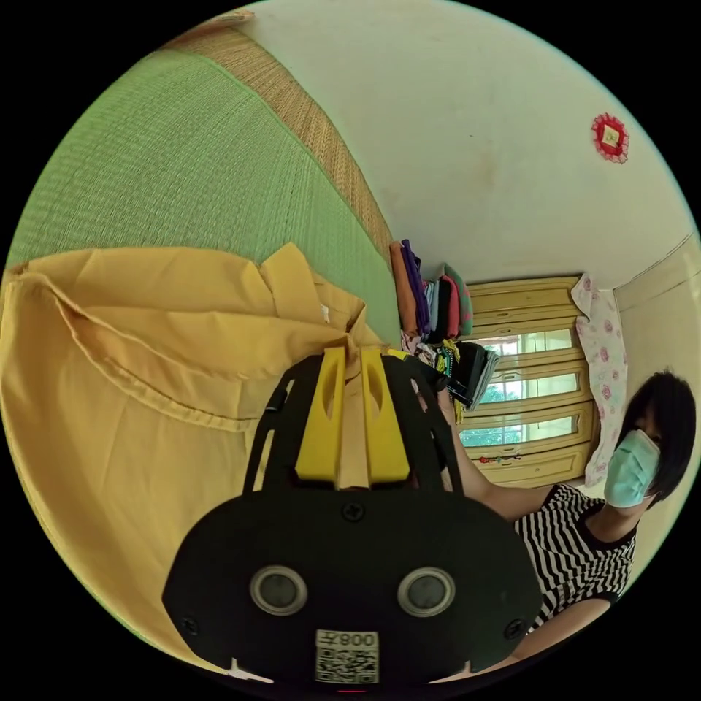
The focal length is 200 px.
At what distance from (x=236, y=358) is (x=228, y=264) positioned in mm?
95

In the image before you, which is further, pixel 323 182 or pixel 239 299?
pixel 323 182

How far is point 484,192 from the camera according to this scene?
2.456 ft

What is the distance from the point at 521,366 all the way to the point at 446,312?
3.775 feet

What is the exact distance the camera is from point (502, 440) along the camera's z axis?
1.81 metres

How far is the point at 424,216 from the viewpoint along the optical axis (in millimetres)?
1024

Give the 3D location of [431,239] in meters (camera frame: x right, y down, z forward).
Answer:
(0.546, -0.816, 1.243)

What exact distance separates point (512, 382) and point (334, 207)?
7.566ft

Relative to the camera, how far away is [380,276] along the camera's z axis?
0.79m

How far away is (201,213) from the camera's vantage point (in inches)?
5.85

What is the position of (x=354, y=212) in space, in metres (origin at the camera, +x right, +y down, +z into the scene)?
(0.002, -0.470, 0.577)

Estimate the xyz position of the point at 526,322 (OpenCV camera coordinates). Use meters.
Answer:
(1.819, -0.352, 1.697)

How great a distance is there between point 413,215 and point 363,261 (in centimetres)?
74.0

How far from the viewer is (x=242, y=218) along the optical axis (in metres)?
0.20

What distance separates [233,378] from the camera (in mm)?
170

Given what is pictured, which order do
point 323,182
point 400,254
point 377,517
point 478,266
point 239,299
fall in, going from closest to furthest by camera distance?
point 377,517
point 239,299
point 323,182
point 400,254
point 478,266

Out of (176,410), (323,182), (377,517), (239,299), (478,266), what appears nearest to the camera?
(377,517)

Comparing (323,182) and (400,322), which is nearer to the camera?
(323,182)

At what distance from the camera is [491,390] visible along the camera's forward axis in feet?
6.27

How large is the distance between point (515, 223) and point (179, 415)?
1.72 metres

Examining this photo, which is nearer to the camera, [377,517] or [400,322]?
[377,517]

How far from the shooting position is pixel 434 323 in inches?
61.18

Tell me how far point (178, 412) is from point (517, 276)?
264.9 centimetres
